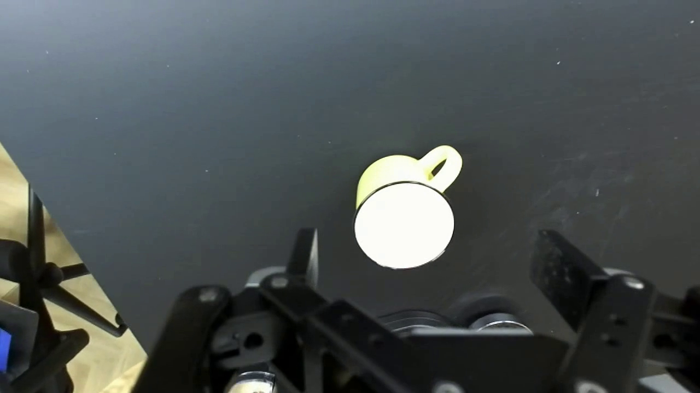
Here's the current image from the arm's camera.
Input: What's the z-distance of the cup at 389,170 from the camera?
Output: The picture puts the cup at 389,170 at a depth of 38.9 centimetres.
Input: Is it more than 30 centimetres from the camera to the surface at 213,197? True or false?
Output: true
Input: Distance of the surface at 105,364 from the lens?
Output: Relative to the camera, the surface at 105,364 sits at a depth of 155.9 centimetres.
